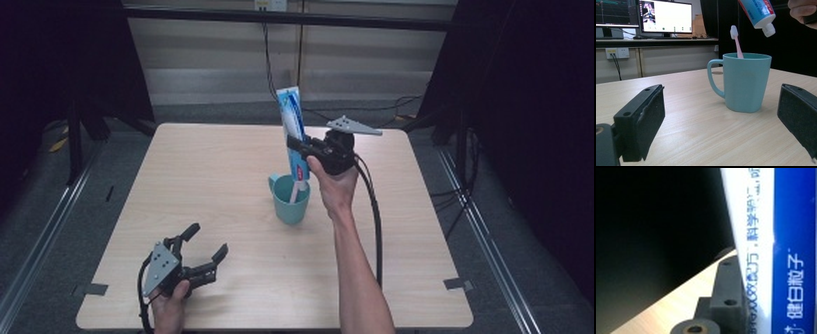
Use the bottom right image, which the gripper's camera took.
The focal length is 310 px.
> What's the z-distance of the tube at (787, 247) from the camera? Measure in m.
roughly 0.080 m
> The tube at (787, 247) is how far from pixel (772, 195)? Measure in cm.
roughly 1.4 cm
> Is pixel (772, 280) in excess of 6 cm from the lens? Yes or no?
yes
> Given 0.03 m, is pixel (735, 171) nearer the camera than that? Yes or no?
no
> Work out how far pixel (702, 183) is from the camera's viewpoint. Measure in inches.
roughly 56.2 in
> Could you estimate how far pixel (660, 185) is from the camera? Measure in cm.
roughly 129.8 cm
